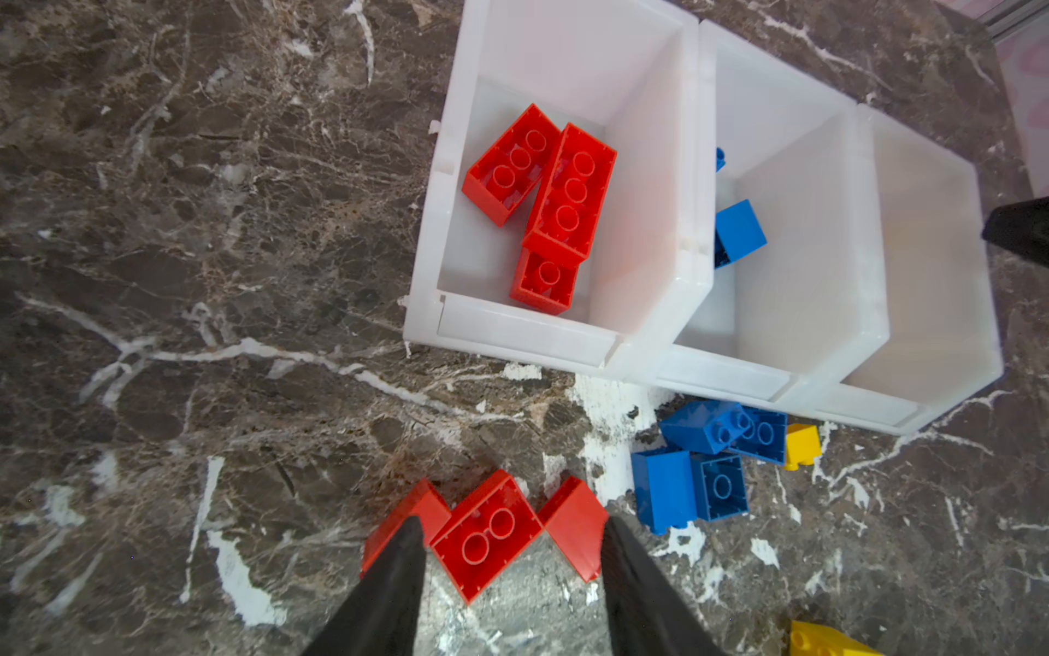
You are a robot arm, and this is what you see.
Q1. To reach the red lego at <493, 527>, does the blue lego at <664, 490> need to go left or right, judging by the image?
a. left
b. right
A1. a

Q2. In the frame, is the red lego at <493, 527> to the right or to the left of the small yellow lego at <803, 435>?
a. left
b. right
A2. a

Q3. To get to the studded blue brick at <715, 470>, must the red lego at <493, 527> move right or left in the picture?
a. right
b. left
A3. a

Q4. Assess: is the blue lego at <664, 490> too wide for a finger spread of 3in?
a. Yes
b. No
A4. b

